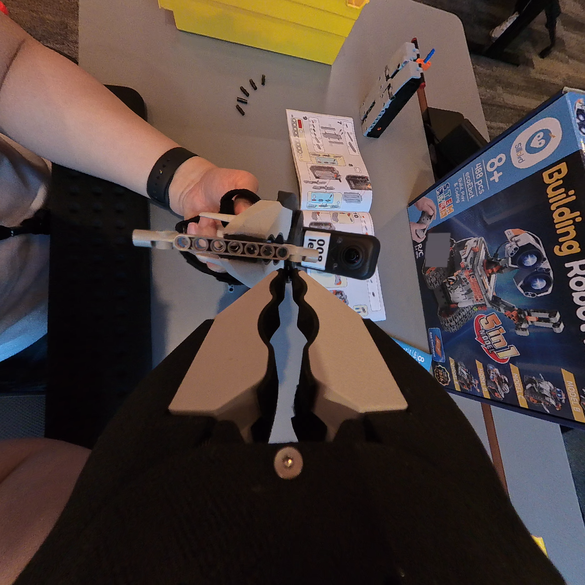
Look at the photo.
Q1. How far apart, point to point, are the grey perforated beam at pixel x=231, y=248 and the grey table at pixel x=189, y=95?
(a) 0.237 m
(b) 0.390 m
A1. (b)

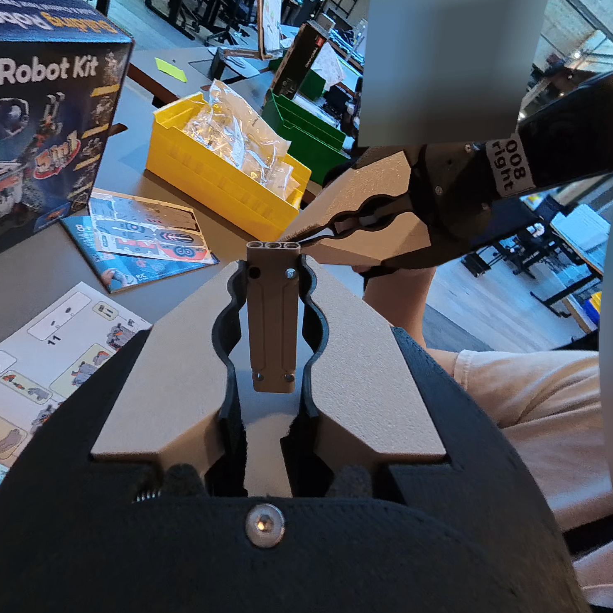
Q2. How far apart, point to point, are the grey perforated beam at pixel x=271, y=319 and the surface at x=380, y=166?
(a) 0.117 m
(b) 0.060 m
A2. (a)

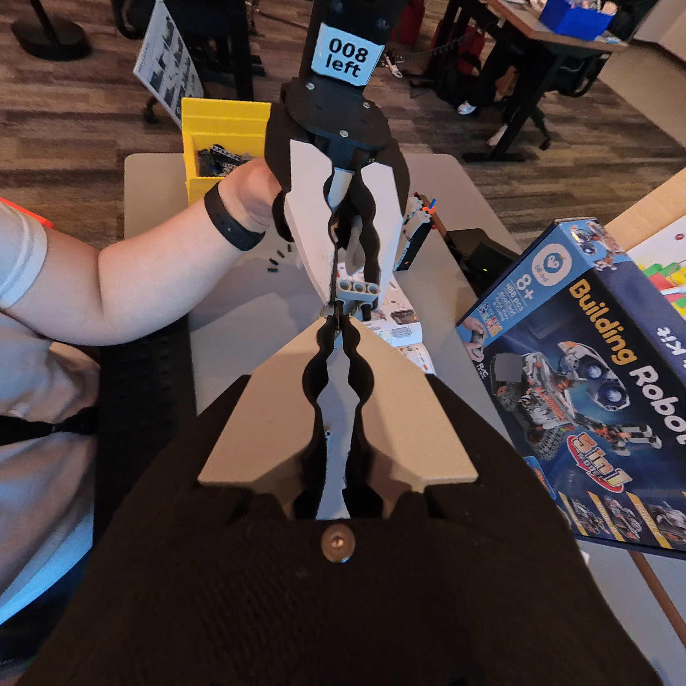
Q3. How far apart, point to point, are the surface at x=652, y=627 and the block at pixel x=358, y=291?
(a) 0.370 m
(b) 0.828 m
(c) 0.554 m
A3. (c)

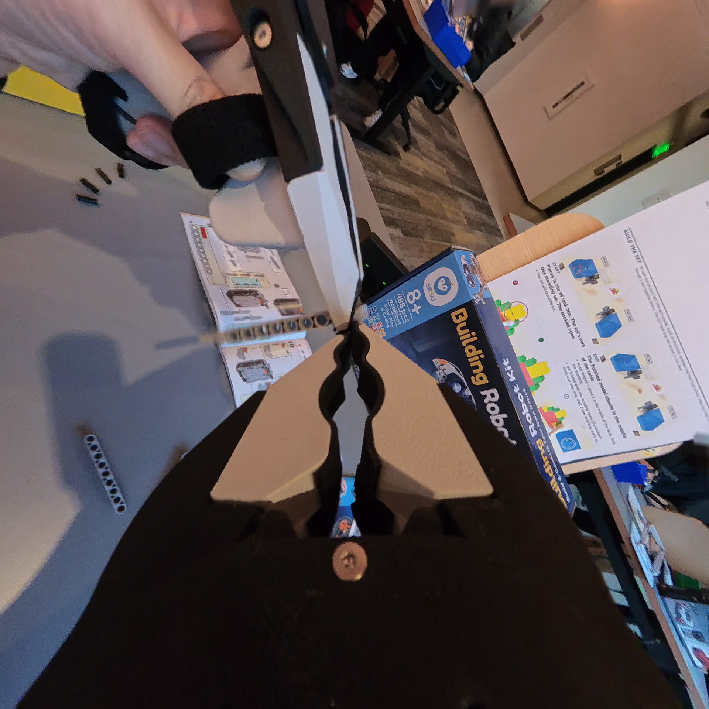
Q4. How far apart, point to point, are the surface at x=611, y=21 and the grey holed beam at pixel x=106, y=473?
(a) 2.832 m
(b) 5.867 m
(c) 8.443 m
(d) 4.076 m
A4. (c)

